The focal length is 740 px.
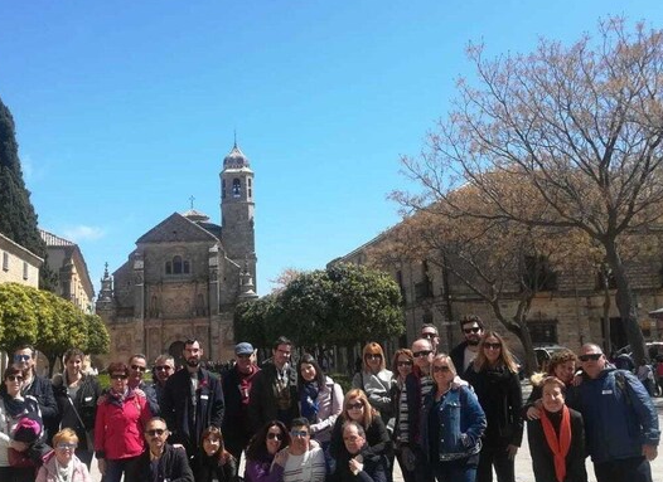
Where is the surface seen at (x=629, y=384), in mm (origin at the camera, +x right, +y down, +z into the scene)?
(2252, 1084, 5761)

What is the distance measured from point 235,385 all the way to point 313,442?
3.87 ft

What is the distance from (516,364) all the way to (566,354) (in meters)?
0.42

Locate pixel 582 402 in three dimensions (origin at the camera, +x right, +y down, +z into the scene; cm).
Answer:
(195, 125, 590)

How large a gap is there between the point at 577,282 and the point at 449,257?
28.5 ft

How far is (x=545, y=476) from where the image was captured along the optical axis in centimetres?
570

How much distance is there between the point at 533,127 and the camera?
21.0m

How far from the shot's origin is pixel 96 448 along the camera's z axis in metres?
6.45

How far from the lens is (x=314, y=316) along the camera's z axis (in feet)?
114

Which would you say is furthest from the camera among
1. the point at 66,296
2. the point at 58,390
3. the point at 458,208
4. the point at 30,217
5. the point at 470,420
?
the point at 66,296

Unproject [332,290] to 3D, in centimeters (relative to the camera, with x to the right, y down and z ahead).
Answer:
(1, 232, 3504)

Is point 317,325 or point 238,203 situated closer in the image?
point 317,325

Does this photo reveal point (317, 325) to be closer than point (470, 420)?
No

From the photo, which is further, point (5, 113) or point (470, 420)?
point (5, 113)

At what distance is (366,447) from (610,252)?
56.4 feet

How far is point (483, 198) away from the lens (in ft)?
82.3

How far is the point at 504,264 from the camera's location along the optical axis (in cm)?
3174

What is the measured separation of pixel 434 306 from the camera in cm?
4066

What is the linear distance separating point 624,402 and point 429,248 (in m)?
25.5

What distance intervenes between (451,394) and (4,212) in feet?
135

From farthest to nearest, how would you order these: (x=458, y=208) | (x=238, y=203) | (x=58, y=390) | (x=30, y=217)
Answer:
(x=238, y=203), (x=30, y=217), (x=458, y=208), (x=58, y=390)

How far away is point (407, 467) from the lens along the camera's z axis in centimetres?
654

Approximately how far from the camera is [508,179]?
25.4 metres
